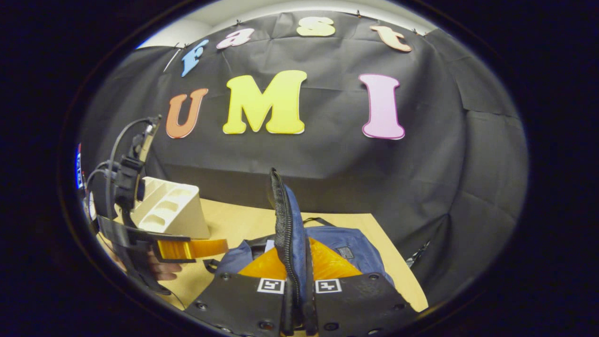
1. What's the distance from my viewpoint to pixel 256,182? (in cm) A rough figure will do.
About 60 centimetres
2. is pixel 175,123 further away than 30 centimetres from cam
(Y/N)
Y
3. I'd like to know which is nearer the camera: pixel 183,190 or pixel 265,122.
Pixel 183,190
